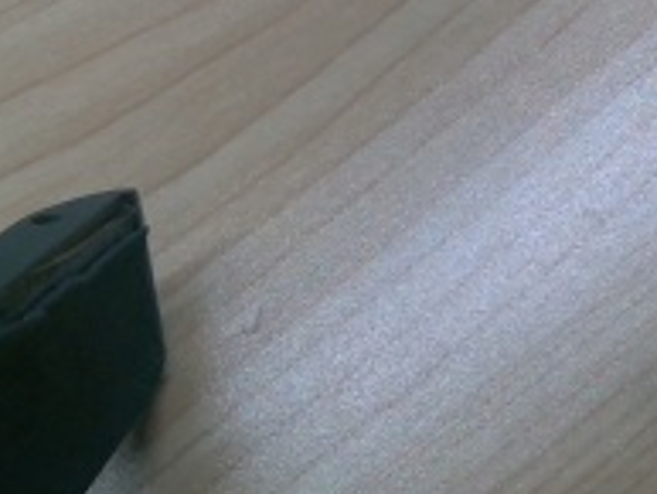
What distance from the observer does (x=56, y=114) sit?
12.0cm

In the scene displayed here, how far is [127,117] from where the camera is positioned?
0.386 ft

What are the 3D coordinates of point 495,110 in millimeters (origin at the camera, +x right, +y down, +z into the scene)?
(25, -20, 108)

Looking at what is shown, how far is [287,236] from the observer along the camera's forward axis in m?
0.106

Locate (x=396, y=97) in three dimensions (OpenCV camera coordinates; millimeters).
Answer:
(10, -23, 112)

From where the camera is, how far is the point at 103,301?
0.260 ft

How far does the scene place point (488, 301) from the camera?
0.322 ft

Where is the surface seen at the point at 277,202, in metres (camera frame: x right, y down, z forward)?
(-0.007, -0.006, 0.109)

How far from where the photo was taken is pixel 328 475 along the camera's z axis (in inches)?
3.70

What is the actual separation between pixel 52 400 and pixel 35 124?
0.195ft

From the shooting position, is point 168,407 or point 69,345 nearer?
point 69,345

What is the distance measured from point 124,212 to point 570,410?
0.058 metres

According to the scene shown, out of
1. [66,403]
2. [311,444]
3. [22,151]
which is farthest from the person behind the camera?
[22,151]

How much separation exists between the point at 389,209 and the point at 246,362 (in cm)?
2.8

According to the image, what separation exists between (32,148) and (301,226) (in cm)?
4.2

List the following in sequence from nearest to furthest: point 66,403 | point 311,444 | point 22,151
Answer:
point 66,403 < point 311,444 < point 22,151

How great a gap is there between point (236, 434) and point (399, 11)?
68 millimetres

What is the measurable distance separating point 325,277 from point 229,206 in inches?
0.70

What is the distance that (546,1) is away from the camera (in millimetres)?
114

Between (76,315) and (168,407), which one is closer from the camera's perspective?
(76,315)

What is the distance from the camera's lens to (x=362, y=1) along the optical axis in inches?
4.69

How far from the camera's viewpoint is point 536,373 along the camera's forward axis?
9.4 cm

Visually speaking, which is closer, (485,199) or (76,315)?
(76,315)
